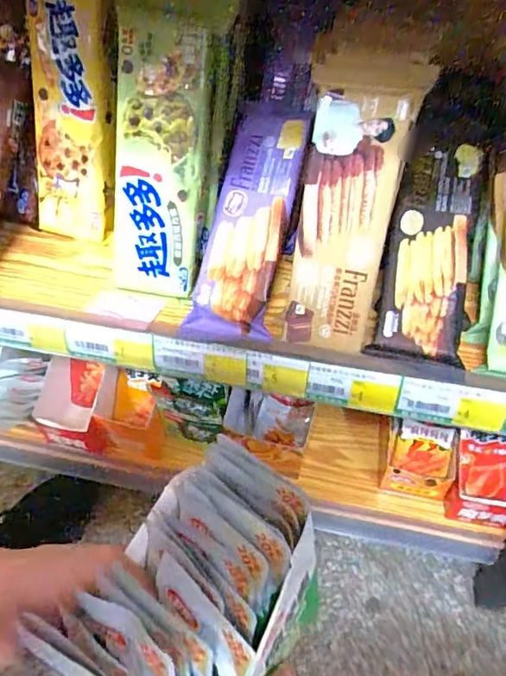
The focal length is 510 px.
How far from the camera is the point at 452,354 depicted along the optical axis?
38.2cm

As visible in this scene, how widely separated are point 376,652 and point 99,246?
1.853 feet

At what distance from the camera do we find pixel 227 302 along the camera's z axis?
40.8 centimetres

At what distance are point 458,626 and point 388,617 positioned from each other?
8.6cm

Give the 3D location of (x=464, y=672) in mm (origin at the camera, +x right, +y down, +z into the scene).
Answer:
(252, 398, 611)

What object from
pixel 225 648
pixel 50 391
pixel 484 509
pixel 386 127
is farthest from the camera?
pixel 50 391

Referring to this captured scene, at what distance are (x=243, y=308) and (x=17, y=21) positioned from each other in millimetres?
306

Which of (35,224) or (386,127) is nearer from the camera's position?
(386,127)

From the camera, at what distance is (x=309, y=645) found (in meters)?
0.62

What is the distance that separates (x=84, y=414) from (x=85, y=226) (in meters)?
0.31

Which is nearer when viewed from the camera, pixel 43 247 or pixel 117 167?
pixel 117 167

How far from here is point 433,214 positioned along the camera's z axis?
403mm

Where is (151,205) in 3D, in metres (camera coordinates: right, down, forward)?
(-0.080, -0.104, 0.405)

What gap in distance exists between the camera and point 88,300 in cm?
43.8

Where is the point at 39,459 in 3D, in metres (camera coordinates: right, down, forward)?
(-0.277, 0.157, 0.667)

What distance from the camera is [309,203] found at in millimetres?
360

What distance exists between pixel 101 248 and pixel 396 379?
28.8 centimetres

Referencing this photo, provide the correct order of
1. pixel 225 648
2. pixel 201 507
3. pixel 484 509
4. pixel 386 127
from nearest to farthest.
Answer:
pixel 225 648
pixel 201 507
pixel 386 127
pixel 484 509

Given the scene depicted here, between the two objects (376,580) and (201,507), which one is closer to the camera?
(201,507)

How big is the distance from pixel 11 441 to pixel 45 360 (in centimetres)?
11.9

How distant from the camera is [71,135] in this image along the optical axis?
436mm

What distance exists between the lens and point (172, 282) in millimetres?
424

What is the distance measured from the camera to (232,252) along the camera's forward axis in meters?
0.41
